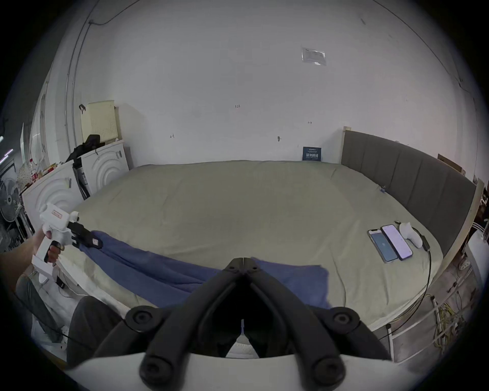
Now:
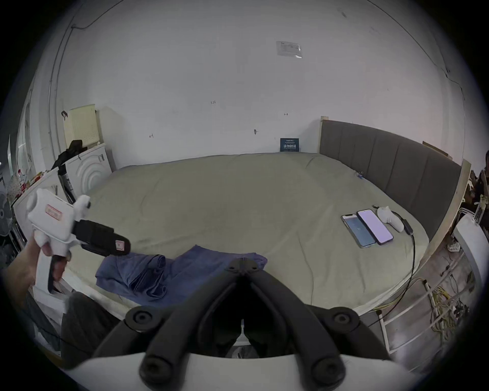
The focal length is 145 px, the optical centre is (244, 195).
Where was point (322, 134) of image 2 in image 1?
[344, 145]
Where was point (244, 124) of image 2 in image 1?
[268, 131]
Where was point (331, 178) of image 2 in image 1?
[356, 191]
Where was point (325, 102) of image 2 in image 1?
[347, 113]
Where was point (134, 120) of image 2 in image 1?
[155, 119]
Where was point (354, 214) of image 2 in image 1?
[378, 230]
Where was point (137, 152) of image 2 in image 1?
[156, 151]
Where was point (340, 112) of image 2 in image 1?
[361, 124]
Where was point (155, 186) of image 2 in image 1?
[178, 187]
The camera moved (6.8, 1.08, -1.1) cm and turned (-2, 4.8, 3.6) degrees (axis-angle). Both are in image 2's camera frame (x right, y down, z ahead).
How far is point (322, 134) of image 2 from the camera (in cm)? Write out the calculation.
Match in image 1: (344, 145)
Lens distortion: too large to triangulate
Depth by eye ~ 105.6 cm
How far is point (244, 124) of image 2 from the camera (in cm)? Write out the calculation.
Match in image 1: (268, 131)
Lens distortion: too large to triangulate
Depth by eye ~ 112.7 cm
